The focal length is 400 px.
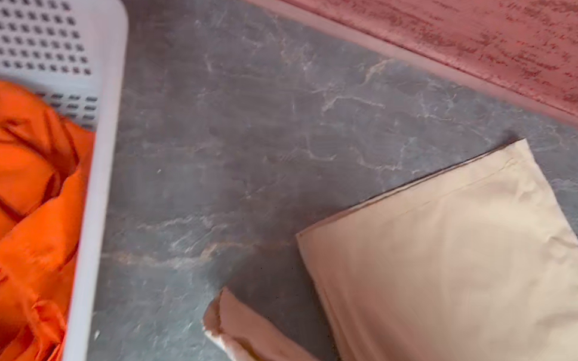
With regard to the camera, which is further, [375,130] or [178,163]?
[375,130]

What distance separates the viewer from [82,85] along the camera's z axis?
15.92 inches

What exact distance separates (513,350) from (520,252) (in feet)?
0.322

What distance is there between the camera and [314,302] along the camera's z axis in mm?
393

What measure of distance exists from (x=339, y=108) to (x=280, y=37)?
10.6 centimetres

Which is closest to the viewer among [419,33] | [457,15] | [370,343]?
[370,343]

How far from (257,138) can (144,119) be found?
11.8 cm

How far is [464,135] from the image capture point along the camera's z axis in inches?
18.71

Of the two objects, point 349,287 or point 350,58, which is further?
point 350,58

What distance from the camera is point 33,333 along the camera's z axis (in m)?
0.276

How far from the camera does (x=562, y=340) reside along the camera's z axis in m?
0.420

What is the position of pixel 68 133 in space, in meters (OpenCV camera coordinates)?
(-0.207, -0.041, 0.383)

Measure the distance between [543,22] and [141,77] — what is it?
0.428 m

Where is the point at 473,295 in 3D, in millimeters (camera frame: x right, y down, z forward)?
(195, 113, 420)

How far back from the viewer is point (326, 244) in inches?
16.19

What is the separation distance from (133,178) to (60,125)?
78 millimetres

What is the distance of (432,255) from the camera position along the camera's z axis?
42.5cm

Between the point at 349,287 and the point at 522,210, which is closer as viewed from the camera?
the point at 349,287

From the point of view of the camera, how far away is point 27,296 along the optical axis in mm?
276

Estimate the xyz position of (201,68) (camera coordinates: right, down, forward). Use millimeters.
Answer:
(-96, -115, 448)

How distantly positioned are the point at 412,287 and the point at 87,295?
299 mm

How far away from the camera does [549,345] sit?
1.365 ft

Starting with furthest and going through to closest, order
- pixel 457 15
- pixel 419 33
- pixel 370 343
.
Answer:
pixel 419 33 > pixel 457 15 > pixel 370 343
